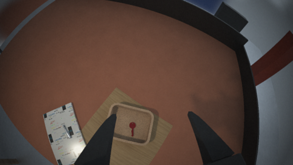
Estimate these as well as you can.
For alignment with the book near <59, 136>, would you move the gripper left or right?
left
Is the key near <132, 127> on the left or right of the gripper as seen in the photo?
left
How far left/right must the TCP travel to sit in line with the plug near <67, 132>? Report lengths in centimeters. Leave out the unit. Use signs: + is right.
-29.3
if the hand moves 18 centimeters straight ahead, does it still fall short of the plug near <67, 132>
no
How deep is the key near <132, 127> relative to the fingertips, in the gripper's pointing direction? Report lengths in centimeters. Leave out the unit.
16.7
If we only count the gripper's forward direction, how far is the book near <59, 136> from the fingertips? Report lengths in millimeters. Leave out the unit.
88
